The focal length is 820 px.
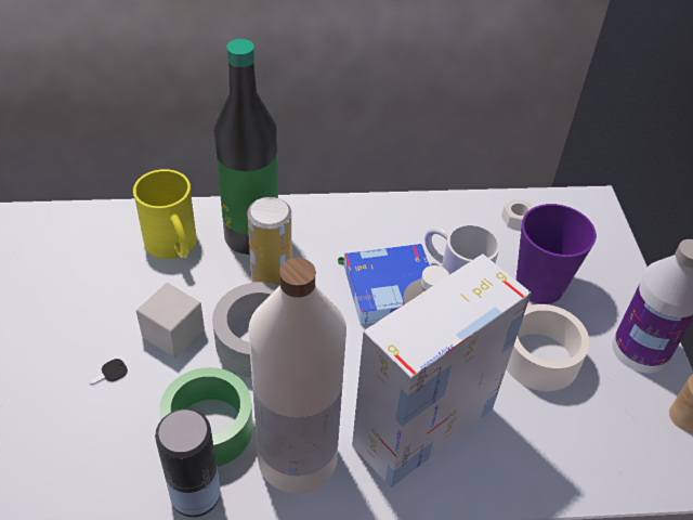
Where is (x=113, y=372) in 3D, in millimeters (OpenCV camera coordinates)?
(-277, 133, 962)

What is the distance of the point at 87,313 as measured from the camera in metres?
1.023

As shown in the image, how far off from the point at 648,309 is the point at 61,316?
0.704 m

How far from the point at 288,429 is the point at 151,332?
278mm

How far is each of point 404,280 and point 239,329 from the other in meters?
0.219

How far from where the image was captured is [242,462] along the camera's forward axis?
0.896m

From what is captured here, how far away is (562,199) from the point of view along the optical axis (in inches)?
47.34

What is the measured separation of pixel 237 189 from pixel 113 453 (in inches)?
13.65

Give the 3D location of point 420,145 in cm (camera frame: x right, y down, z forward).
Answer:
(12.8, -19.8, 142.0)

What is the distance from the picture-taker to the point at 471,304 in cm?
78.6

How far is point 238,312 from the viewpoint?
1007 millimetres

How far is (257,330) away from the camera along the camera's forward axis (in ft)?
2.338

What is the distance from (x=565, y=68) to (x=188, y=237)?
672mm

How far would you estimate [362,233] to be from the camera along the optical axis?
113.9cm

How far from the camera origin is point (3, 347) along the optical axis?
983 mm

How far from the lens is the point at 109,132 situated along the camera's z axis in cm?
134.0

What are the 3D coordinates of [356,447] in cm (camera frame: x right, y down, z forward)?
(1.1, 20.9, 90.8)

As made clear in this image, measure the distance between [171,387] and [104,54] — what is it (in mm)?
586

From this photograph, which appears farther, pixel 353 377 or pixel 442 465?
pixel 353 377
